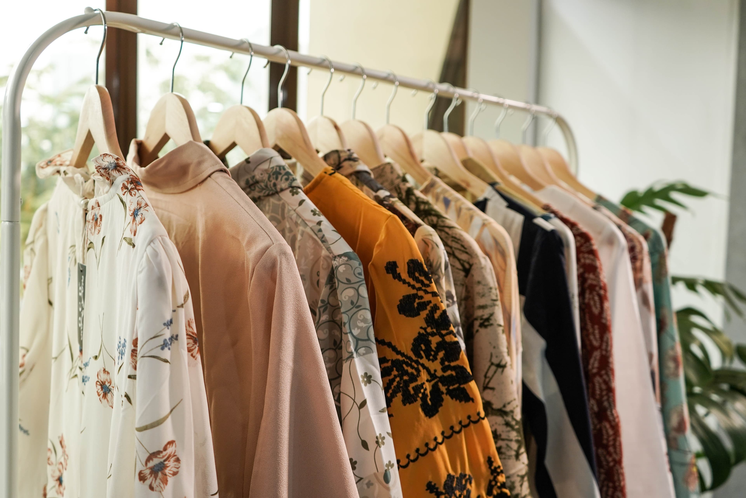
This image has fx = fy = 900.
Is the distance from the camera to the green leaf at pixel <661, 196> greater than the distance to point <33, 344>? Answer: yes
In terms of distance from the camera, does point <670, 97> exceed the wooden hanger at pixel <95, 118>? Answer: yes
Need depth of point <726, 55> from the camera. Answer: about 272.4 cm
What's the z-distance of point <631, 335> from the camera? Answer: about 153.2 cm
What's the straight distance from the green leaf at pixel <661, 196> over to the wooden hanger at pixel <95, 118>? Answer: about 150.2 cm
